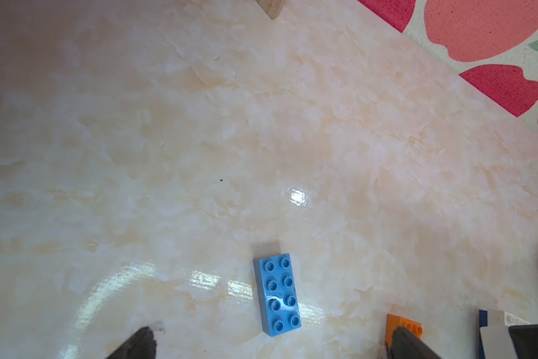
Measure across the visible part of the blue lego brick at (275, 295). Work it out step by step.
Physical size ≈ 3.4 cm
Edges: (258, 298), (295, 292)
Apparent size = √((295 − 258)² + (298 − 292)²) = 37 px
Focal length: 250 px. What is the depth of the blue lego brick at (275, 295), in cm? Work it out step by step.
Depth = focal length × physical size ÷ apparent size = 250 × 3.4 ÷ 37 = 23.0 cm
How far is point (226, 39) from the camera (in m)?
0.289
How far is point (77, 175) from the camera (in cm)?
20.5
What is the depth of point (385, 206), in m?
0.324
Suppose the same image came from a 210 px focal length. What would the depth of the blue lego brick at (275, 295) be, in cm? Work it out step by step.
Depth = focal length × physical size ÷ apparent size = 210 × 3.4 ÷ 37 = 19.3 cm
